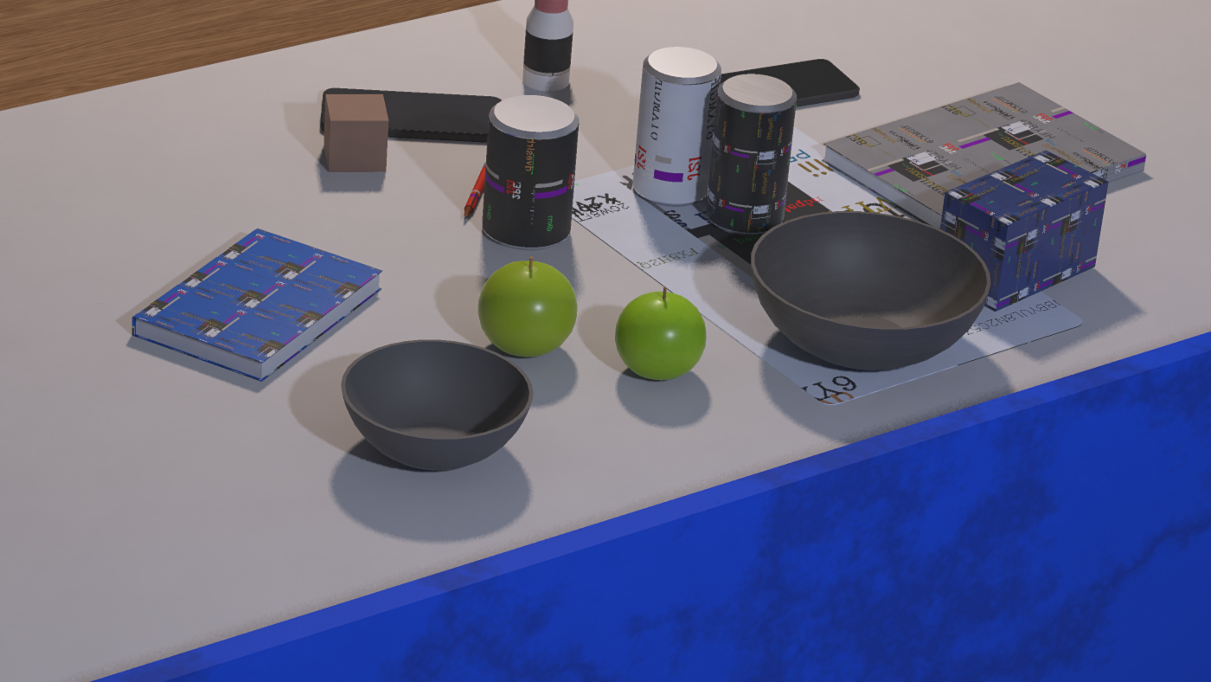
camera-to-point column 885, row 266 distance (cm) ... 303
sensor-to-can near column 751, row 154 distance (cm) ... 307
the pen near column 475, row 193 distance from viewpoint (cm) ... 313
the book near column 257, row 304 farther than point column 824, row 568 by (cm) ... 48
